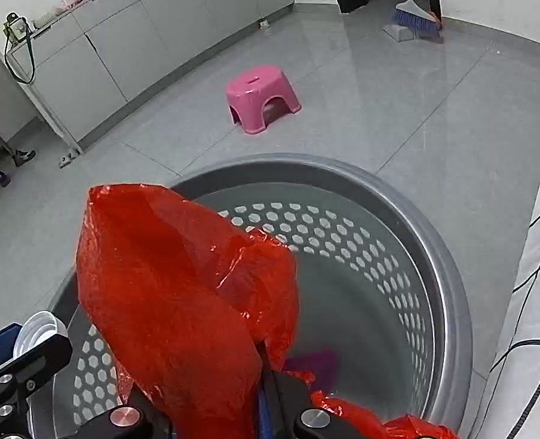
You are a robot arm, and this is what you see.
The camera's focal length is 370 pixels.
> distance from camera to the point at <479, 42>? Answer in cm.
170.8 cm
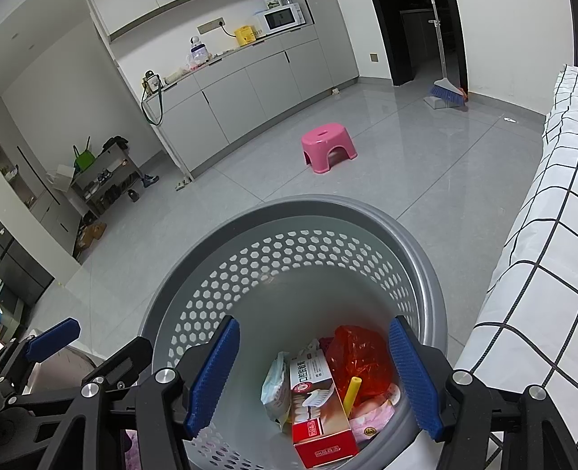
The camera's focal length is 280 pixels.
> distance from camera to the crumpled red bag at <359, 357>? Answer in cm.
30.0 cm
